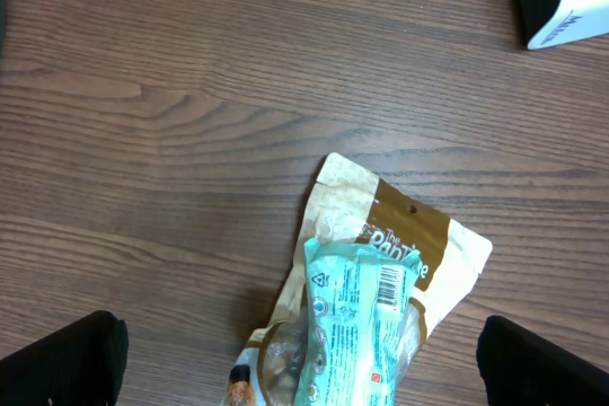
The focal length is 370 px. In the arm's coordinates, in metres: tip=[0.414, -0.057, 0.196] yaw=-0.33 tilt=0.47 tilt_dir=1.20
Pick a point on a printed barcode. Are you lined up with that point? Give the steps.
Printed barcode: at (389, 287)
Spot straight below the gripper: (289, 249)
Error right in the image ≈ 0.066 m
Error up in the image ≈ -0.019 m
Image right, in the arm's axes = (cos(yaw), sin(yaw)) = (cos(-0.33), sin(-0.33)) = (0.946, -0.324)
Image up, in the arm's axes = (-sin(yaw), cos(yaw)) = (0.324, 0.946)
Move = error right × image right + error up × image up = 0.066 × (0.946, -0.324) + (-0.019) × (0.324, 0.946) = (0.056, -0.039) m
Goal = tip + move = (0.414, -0.057) + (0.056, -0.039) = (0.470, -0.096) m
Distance to move = √(0.056² + (-0.039)²) = 0.068 m
Lined up (within 0.02 m)? 0.068 ≥ 0.02, so no
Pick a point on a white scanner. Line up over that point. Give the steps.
White scanner: at (587, 17)
Spot straight below the gripper: (289, 249)
Error right in the image ≈ 0.204 m
Error up in the image ≈ 0.167 m
Image right, in the arm's axes = (cos(yaw), sin(yaw)) = (cos(-0.33), sin(-0.33)) = (0.946, -0.324)
Image up, in the arm's axes = (-sin(yaw), cos(yaw)) = (0.324, 0.946)
Move = error right × image right + error up × image up = 0.204 × (0.946, -0.324) + 0.167 × (0.324, 0.946) = (0.247, 0.092) m
Goal = tip + move = (0.414, -0.057) + (0.247, 0.092) = (0.661, 0.035) m
Distance to move = √(0.247² + 0.092²) = 0.264 m
Lined up already (within 0.02 m)? 0.264 ≥ 0.02, so no
